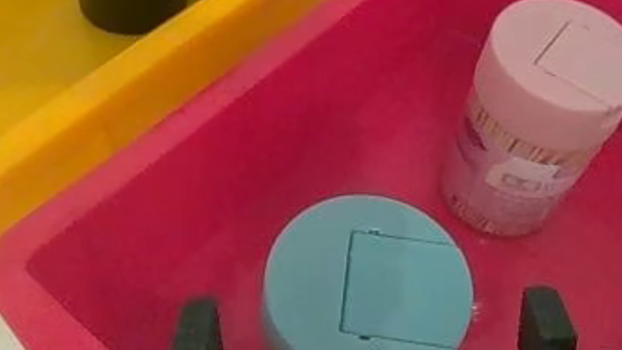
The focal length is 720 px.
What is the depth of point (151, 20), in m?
0.310
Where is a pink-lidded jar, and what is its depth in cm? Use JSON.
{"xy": [559, 78], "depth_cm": 21.7}
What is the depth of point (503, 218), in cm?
26.4
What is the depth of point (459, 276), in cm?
17.1
